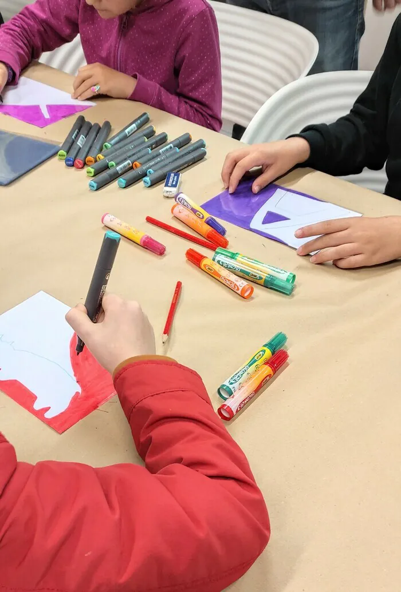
Input: what is distance of the black marker barrel seen at (100,279) to the camera
1. 150.2 cm
2. 74.2 cm
Output: 2
Input: distance camera the surface at (166,439)
1. 121.1 cm
2. 68.0 cm
Output: 2
Input: What's the distance between the green marker seen at (258,265) and the black marker barrel seen at (100,279)?
1. 36.0 cm
2. 21.8 cm
Output: 2
Input: what depth is the white paper with purple painted shape seen at (274,212) at
1. 57.0 cm
2. 96.8 cm
Output: 2
